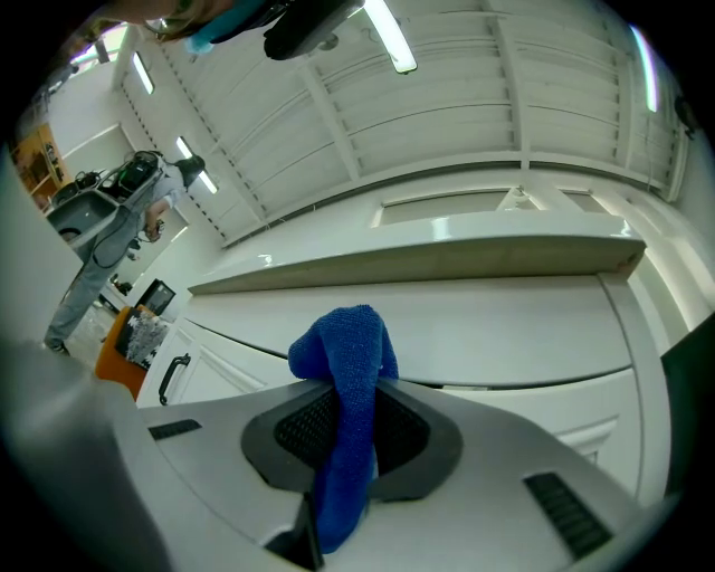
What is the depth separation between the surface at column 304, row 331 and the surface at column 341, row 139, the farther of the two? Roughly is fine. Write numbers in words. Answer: One hundred thirty-four centimetres.
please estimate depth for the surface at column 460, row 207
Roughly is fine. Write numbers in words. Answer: One hundred thirty-two centimetres.
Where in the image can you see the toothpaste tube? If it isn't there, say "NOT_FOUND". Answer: NOT_FOUND
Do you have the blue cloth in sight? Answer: Yes.
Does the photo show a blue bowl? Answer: No.
